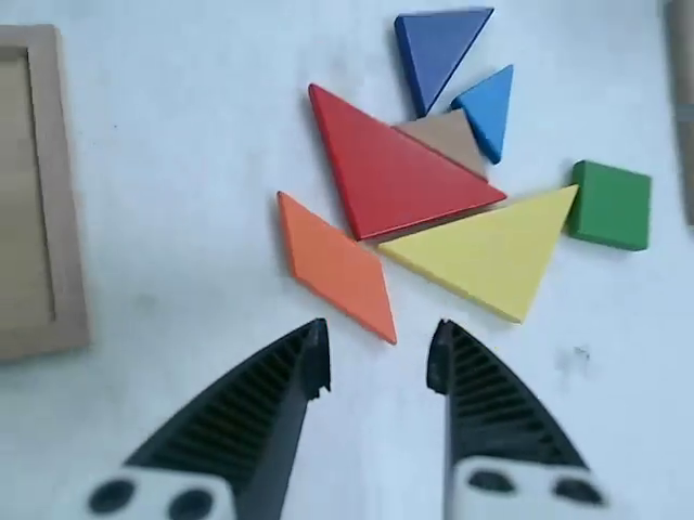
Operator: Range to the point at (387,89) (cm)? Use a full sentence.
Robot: Seen from the camera, the point at (387,89) lies at a depth of 22.7 cm.
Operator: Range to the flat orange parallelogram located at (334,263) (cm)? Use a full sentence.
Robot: Seen from the camera, the flat orange parallelogram located at (334,263) lies at a depth of 20.8 cm.
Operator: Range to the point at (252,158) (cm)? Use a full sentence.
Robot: Seen from the camera, the point at (252,158) lies at a depth of 20.7 cm.
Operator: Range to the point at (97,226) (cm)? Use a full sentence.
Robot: Seen from the camera, the point at (97,226) lies at a depth of 19.0 cm.
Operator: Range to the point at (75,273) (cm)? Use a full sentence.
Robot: Seen from the camera, the point at (75,273) lies at a depth of 18.6 cm.
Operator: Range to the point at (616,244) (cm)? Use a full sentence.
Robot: Seen from the camera, the point at (616,244) lies at a depth of 24.4 cm.
